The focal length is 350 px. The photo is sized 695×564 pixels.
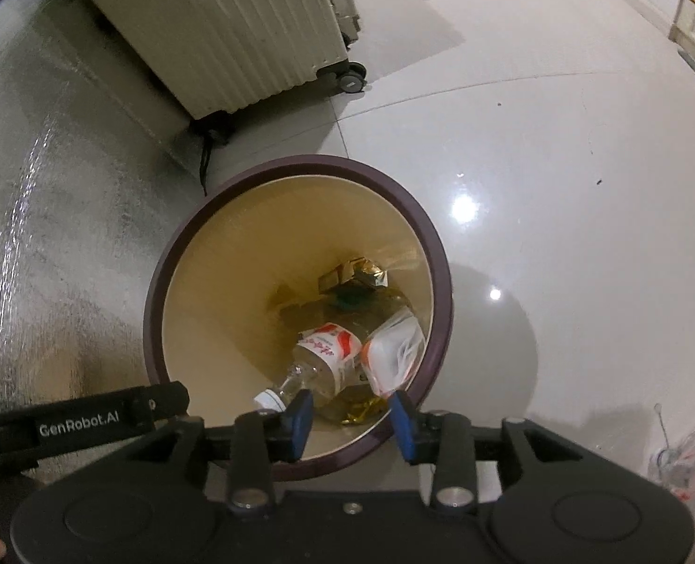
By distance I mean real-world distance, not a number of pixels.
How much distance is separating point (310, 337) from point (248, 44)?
518mm

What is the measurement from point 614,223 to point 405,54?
0.554 m

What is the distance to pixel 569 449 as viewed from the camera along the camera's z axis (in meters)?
0.066

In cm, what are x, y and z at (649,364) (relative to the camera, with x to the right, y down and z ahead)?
(43.9, 10.9, 35.5)

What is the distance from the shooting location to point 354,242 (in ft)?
1.191

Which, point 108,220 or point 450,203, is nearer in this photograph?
point 108,220

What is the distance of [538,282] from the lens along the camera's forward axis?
439 mm

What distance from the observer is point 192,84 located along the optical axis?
1.764 feet

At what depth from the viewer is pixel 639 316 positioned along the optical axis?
0.380 metres

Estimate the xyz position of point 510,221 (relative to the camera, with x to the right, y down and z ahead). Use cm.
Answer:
(24.2, -9.4, 47.8)

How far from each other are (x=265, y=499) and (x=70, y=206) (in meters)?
0.388

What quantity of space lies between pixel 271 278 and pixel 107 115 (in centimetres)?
34.8

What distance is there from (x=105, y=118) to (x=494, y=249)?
587 mm

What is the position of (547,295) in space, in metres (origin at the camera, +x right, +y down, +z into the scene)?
(0.278, 0.013, 0.430)

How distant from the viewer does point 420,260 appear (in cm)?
24.5

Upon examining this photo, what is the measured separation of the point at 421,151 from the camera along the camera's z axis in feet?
1.819

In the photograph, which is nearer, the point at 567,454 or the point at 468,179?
the point at 567,454

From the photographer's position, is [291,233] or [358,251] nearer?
[291,233]

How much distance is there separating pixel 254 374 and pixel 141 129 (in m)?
0.423

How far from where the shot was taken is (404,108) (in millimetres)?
596

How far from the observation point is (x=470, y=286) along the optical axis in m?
0.463

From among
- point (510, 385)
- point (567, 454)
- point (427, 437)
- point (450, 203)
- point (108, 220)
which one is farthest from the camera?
point (450, 203)

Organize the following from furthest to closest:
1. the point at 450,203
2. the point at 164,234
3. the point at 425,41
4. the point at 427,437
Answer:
the point at 425,41 > the point at 450,203 > the point at 164,234 > the point at 427,437
